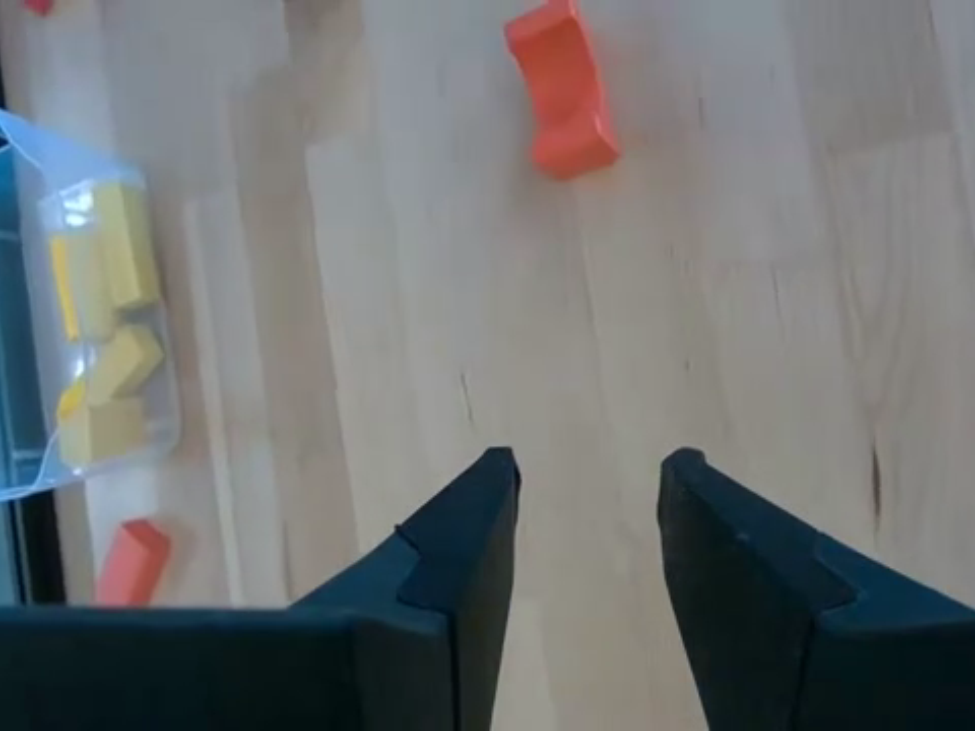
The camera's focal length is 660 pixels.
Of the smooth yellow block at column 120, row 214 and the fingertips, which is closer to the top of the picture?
the smooth yellow block at column 120, row 214
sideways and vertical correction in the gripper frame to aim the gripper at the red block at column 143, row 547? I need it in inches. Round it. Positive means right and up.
(-9, -7)
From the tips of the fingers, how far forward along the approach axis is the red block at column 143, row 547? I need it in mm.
223
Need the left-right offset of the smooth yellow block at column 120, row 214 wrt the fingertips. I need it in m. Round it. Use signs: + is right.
-0.24
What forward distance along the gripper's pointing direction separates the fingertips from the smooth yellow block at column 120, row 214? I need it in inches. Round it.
11
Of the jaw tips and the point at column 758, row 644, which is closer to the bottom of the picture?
the point at column 758, row 644
